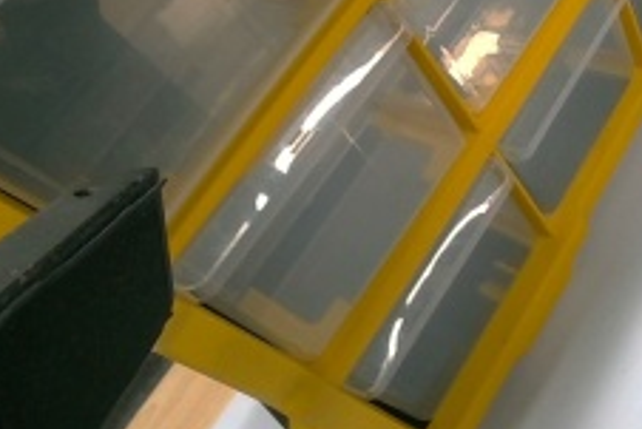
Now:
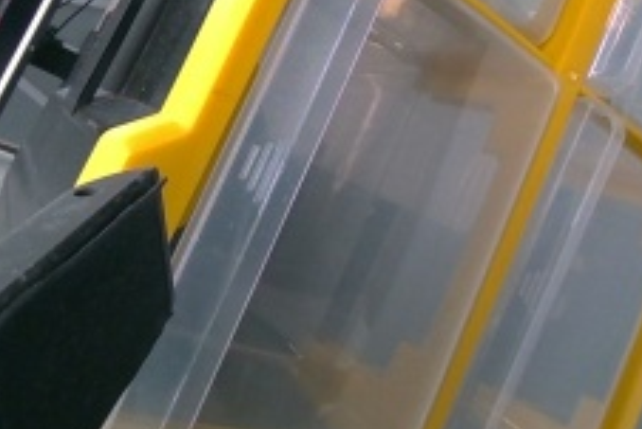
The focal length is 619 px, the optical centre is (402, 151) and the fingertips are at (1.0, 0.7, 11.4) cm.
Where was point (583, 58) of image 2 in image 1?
out of view
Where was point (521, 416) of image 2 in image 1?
[268, 307]
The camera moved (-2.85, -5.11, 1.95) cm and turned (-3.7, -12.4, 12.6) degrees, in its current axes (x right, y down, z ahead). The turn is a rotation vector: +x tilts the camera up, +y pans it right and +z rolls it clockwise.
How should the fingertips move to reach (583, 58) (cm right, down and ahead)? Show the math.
Match in image 1: out of view, so can't triangulate
Depth ~ 18.2 cm
Right of the camera = (x - centre x) * depth / focal length = (583 - 402) * 18.2 / 619 = 5.3 cm
Down from the camera = (y - centre y) * depth / focal length = (58 - 151) * 18.2 / 619 = -2.7 cm
From the fingertips = (right, down, depth) - fingertips = (5.3, -2.7, 18.2) - (1.0, 0.7, 11.4) = (4.3, -3.4, 6.8) cm
Between the fingers? no
